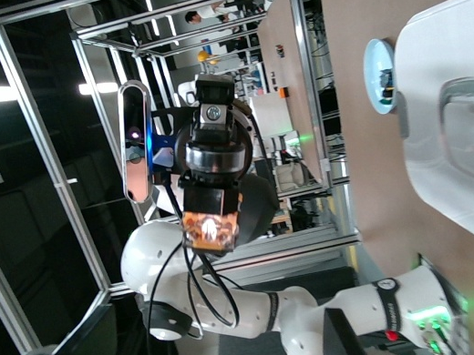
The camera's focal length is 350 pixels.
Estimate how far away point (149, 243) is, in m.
0.69
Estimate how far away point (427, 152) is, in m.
0.43
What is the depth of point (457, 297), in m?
0.76
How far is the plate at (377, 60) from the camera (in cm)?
85.9
